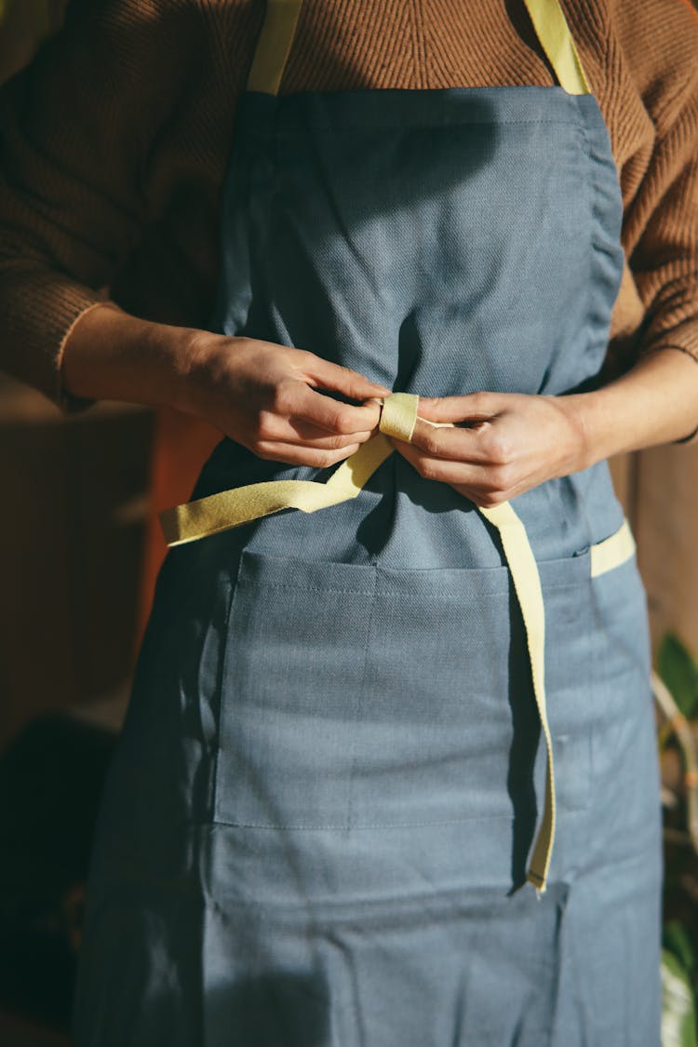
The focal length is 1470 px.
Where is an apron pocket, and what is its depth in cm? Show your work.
Pixel: (394, 694)
Opposite edges: (221, 704), (585, 685)
Apparent size = √((585 - 221)² + (704 - 685)²) = 364 px
Actual size ≈ 26.0 cm
Distance = focal length · actual size / apparent size = 1470 · 26.0 / 364 = 105.0 cm
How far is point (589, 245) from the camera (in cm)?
106.9
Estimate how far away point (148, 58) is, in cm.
105.4
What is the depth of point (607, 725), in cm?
111.3
